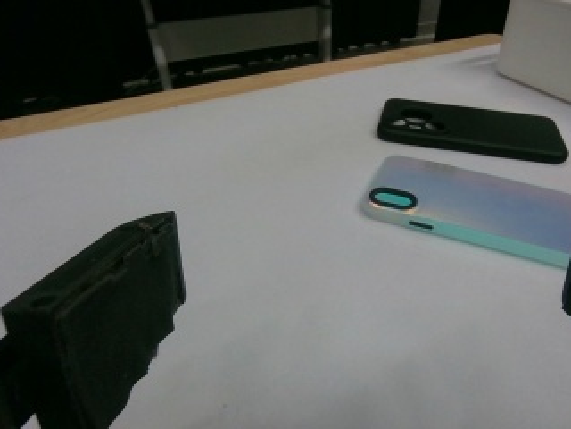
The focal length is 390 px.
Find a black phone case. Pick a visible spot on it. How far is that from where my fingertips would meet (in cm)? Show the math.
Where the fingertips would meet: pixel (370, 240), depth ≈ 11.4 cm
Black phone case: pixel (505, 134), depth ≈ 34.5 cm
Forward = object depth - fingertip depth = 34.5 - 11.4 = 23.1 cm
Right of the fingertips ≈ 14.1 cm
Down from the fingertips ≈ -7.9 cm
Straight-line distance = sqrt(forward^2 + right^2 + down^2) = sqrt(23.1^2 + 14.1^2 + (-7.9)^2) = 28.2 cm
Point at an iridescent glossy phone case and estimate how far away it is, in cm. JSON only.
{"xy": [516, 218], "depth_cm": 26.5}
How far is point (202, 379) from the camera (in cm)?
17.5
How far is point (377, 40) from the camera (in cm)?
247.7
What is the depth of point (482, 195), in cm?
28.2
